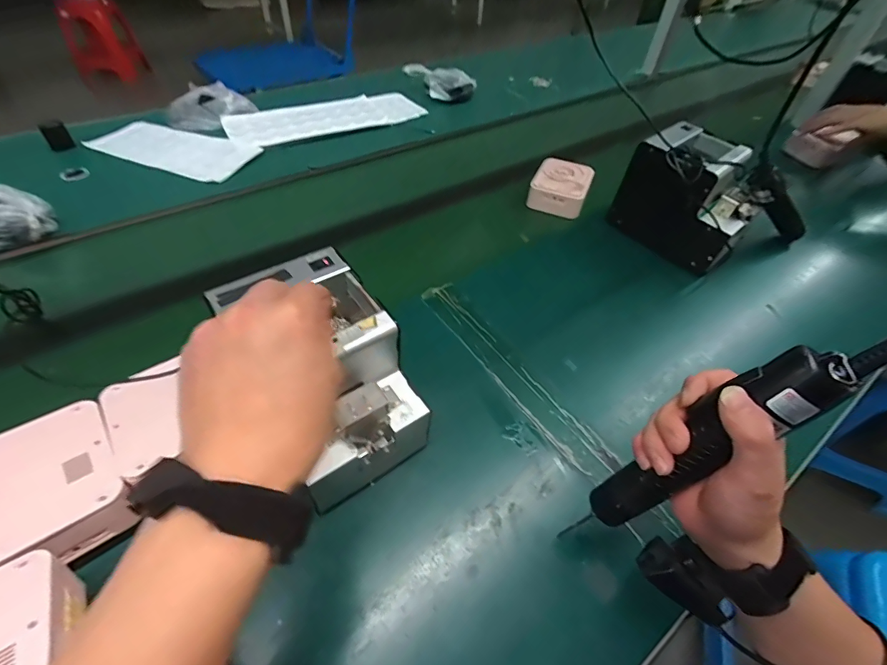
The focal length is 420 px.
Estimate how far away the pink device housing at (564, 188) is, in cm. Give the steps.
Edge pixels: (531, 179), (587, 194)
True span ~ 10.7 cm
Span in the image = sqrt((587 - 531)**2 + (194 - 179)**2) = 58 px
Distance = focal length * true span / span in the image = 420 * 10.7 / 58 = 77.5 cm
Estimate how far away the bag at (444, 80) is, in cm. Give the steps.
Edge pixels: (403, 72), (475, 80)
True span ~ 18.7 cm
Span in the image = sqrt((475 - 403)**2 + (80 - 72)**2) = 72 px
Distance = focal length * true span / span in the image = 420 * 18.7 / 72 = 109.1 cm
